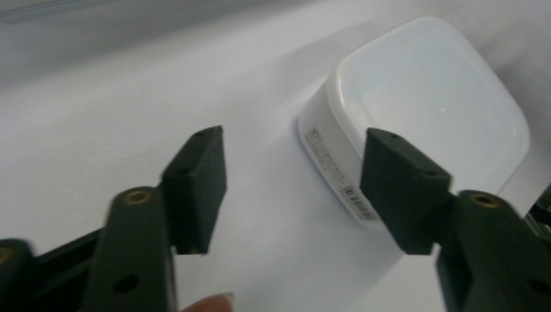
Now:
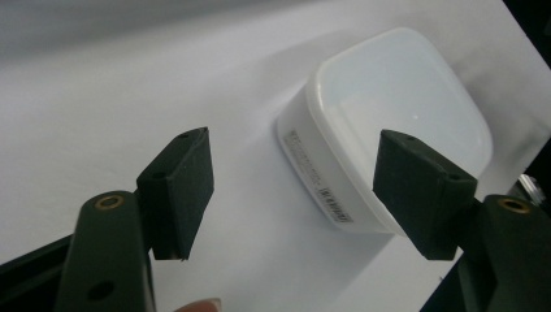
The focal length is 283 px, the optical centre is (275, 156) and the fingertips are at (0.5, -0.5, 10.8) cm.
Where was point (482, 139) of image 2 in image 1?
[518, 130]
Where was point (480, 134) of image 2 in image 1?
[515, 125]
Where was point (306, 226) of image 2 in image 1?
[329, 225]
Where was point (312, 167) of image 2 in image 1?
[335, 165]
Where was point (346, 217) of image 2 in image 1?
[371, 215]
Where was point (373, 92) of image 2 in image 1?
[396, 86]
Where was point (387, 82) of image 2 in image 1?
[411, 75]
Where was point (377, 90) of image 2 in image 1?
[400, 83]
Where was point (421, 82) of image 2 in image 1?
[448, 72]
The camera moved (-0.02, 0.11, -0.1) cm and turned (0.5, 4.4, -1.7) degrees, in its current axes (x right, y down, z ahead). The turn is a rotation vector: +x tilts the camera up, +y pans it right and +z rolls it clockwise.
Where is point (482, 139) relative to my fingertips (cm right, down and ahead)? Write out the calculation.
In image 1: (518, 130)
Lens distortion: small
With the camera's turn undone = (518, 130) rotated by (-0.5, -4.4, 1.7) degrees = (483, 140)
Disparity in x = 483 - 482 = 1 px, too small to triangulate
Depth by eye ≈ 19.3 cm
Right of the camera ≈ 14.3 cm
Down from the camera ≈ -1.1 cm
From the fingertips = (right, down, depth) - fingertips = (14.3, -1.1, 19.3) - (0.5, -0.5, 10.8) = (13.8, -0.6, 8.5) cm
Is that point where the fingertips would close? no
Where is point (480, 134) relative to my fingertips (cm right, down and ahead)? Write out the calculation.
In image 1: (515, 125)
Lens distortion: small
With the camera's turn undone = (515, 125) rotated by (-0.5, -4.4, 1.7) degrees = (480, 136)
Disparity in y = 136 - 134 = 2 px, too small to triangulate
Depth by eye ≈ 19.4 cm
Right of the camera = (x - centre x) × depth / focal length = (480 - 275) × 19.4 / 283 = 14.1 cm
Down from the camera = (y - centre y) × depth / focal length = (134 - 156) × 19.4 / 283 = -1.5 cm
From the fingertips = (right, down, depth) - fingertips = (14.1, -1.5, 19.4) - (0.5, -0.5, 10.8) = (13.6, -1.0, 8.6) cm
Is that point where the fingertips would close? no
